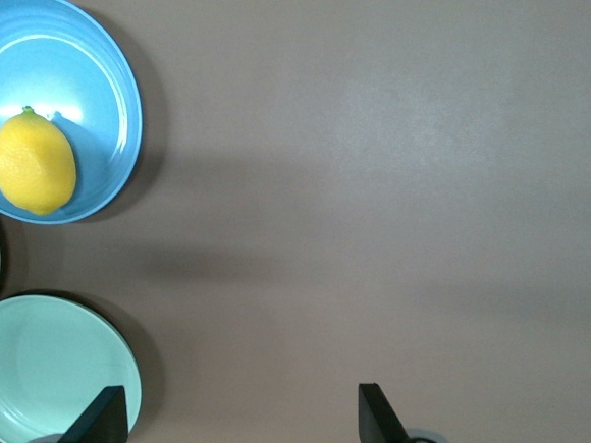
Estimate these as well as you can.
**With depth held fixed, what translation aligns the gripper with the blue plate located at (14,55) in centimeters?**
Left by 21.8cm; up by 20.9cm.

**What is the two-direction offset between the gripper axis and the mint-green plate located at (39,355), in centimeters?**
Left by 23.9cm; down by 9.1cm.

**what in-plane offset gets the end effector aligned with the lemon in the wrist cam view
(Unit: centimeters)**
Left by 18.2cm; up by 11.3cm.

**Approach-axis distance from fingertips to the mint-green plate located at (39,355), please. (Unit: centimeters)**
About 25.8cm.

